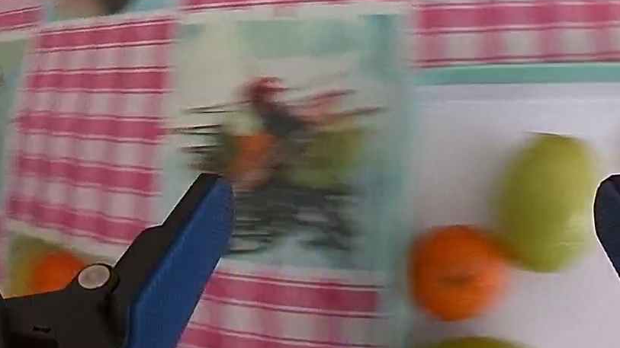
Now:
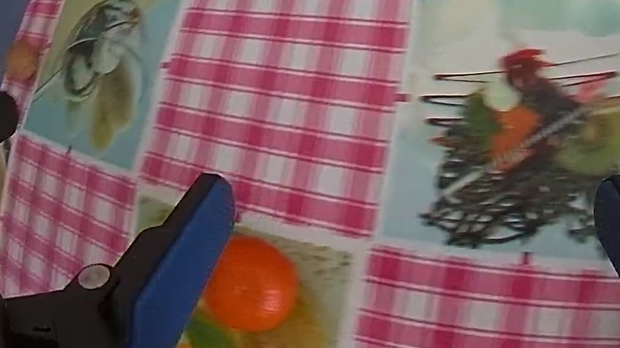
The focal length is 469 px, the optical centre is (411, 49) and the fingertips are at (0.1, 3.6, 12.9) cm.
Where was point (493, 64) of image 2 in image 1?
[233, 94]
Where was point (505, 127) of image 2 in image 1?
[244, 150]
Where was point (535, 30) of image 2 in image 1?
[269, 59]
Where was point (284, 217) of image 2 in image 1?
[94, 237]
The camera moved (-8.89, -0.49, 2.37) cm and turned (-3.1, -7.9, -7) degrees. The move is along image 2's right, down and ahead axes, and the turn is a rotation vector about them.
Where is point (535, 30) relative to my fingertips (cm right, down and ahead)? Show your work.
Match in image 1: (269, 59)
Lens distortion: small
Without the rotation = (269, 59) rotated by (3.1, 7.9, 7) degrees = (338, 21)
Disparity in x = 338 − 535 = -197 px
Pixels from centre = 338 − 411 = -73 px
Depth = (focal length × move right − pixels from centre × move ahead) / disparity = (469 × (-8.89) − (-73) × 2.37) / (-197) = (-4169.41 − (-173.01)) / (-197) = -3996.4 / (-197) = 20.3 cm
Right of the camera ≈ 5.5 cm
Down from the camera ≈ -0.9 cm
From the fingertips = (right, down, depth) − fingertips = (5.5, -0.9, 20.3) − (0.1, 3.6, 12.9) = (5.4, -4.5, 7.4) cm
Would closing now pinch that exact spot? no
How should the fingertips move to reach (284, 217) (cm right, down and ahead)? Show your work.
Match in image 1: (94, 237)
Lens distortion: too large to triangulate
Estimated depth ≈ 18.4 cm
Right of the camera ≈ -5.3 cm
Down from the camera ≈ 7.1 cm
From the fingertips = (right, down, depth) − fingertips = (-5.3, 7.1, 18.4) − (0.1, 3.6, 12.9) = (-5.4, 3.5, 5.5) cm
Would closing now pinch that exact spot? no
